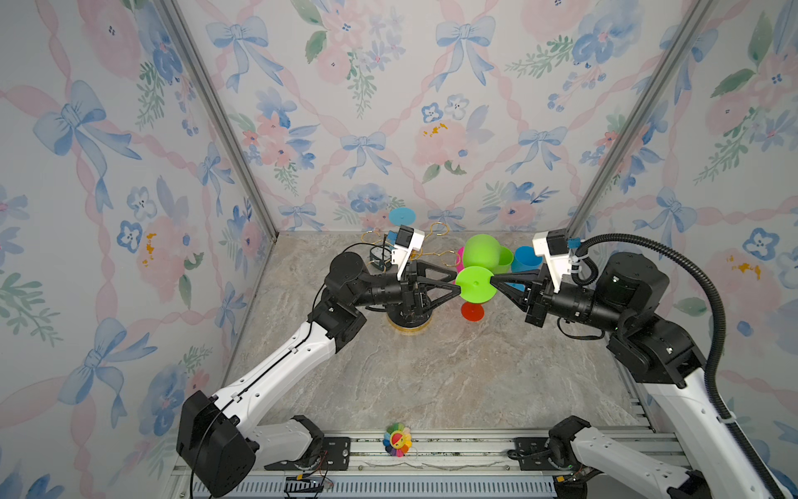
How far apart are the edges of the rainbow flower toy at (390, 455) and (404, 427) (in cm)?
7.0
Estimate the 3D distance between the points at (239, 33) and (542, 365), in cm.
118.5
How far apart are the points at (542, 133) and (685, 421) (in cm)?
83.2
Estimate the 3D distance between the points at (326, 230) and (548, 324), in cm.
88.9
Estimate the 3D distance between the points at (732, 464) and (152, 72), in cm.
118.1
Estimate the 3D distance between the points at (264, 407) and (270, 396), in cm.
2.0
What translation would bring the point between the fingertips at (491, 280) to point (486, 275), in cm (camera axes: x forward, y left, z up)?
-0.3, 1.1, 0.9
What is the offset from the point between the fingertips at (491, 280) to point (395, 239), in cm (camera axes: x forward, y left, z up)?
-1.3, 17.1, 7.1
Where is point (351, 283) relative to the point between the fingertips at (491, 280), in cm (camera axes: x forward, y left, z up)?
-6.4, 23.9, -0.2
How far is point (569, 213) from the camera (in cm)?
120.0
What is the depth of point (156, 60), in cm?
68.3
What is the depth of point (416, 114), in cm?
91.4
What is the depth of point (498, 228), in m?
1.256
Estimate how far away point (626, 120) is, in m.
0.917
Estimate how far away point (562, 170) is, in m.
1.052
